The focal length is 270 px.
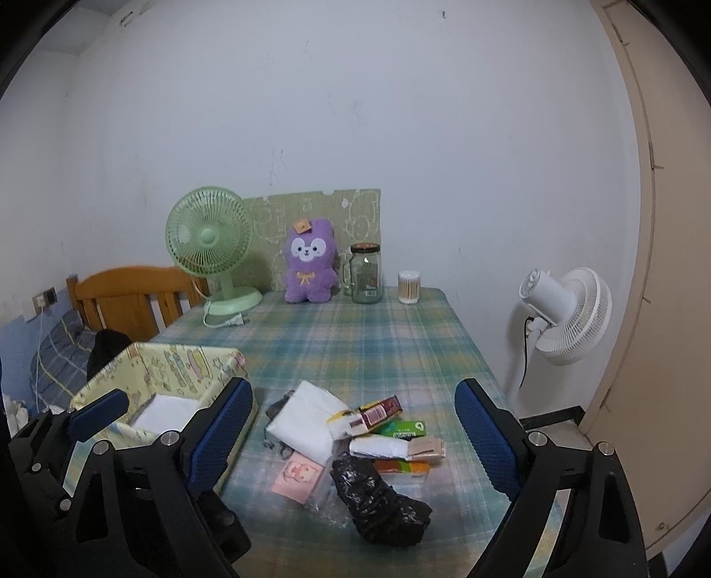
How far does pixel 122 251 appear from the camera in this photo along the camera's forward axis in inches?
30.03

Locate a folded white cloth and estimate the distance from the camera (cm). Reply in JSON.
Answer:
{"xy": [309, 420], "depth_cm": 26.3}

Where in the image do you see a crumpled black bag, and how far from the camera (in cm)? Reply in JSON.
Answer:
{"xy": [377, 503], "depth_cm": 18.6}

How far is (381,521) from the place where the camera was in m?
0.169

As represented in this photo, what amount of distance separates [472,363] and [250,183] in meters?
0.712

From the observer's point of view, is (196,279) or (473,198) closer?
(473,198)

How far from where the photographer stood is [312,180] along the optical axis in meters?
0.681

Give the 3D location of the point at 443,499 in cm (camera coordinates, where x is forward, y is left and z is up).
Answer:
(20.6, -8.7, -18.7)

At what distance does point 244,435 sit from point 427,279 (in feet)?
2.083

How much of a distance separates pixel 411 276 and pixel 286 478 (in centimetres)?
52.4

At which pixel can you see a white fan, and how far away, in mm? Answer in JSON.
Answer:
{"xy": [564, 315], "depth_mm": 565}

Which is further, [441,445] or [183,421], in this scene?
[183,421]

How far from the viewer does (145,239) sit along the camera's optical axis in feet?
2.445

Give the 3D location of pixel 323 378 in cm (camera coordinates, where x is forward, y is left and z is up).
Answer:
(40.8, 4.5, -11.0)

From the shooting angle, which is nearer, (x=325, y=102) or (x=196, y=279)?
(x=325, y=102)

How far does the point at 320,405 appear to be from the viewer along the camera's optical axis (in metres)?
0.289

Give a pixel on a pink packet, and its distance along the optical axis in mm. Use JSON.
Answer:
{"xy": [296, 478], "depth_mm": 233}

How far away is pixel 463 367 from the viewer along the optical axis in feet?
1.337

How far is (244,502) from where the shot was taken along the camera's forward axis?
205 millimetres

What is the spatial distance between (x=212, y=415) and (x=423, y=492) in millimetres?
232

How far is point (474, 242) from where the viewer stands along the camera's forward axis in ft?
2.354
